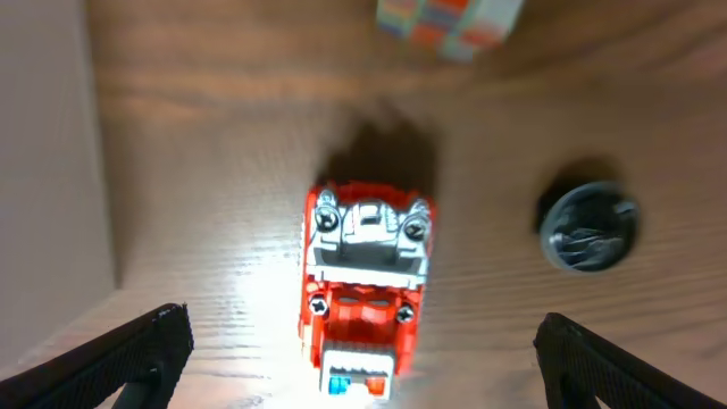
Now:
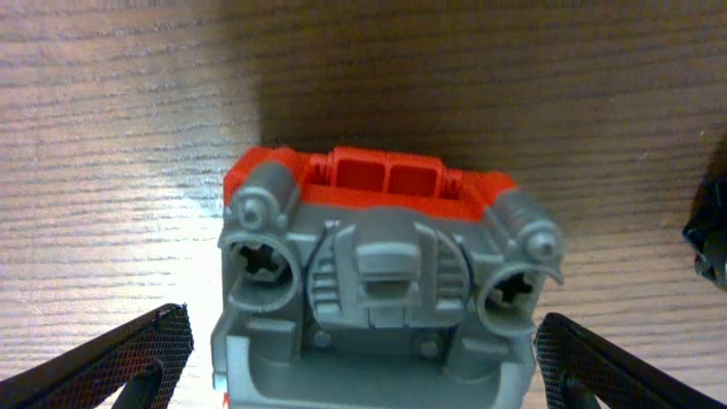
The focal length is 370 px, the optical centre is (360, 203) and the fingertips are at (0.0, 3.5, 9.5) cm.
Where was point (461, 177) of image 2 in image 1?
[400, 193]
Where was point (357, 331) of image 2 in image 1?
[360, 245]
